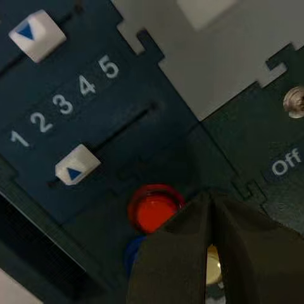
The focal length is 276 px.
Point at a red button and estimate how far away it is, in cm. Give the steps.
Position in the image: (154, 208)
Endpoints: (132, 223), (172, 186)
Span in the image = √((172 - 132)² + (223 - 186)²) = 54 px
True span ≈ 3.1 cm
Depth = focal length × true span / span in the image = 276 × 3.1 / 54 = 15.8 cm
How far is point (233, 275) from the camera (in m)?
0.102
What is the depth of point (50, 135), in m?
0.143
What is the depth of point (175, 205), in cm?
15.6
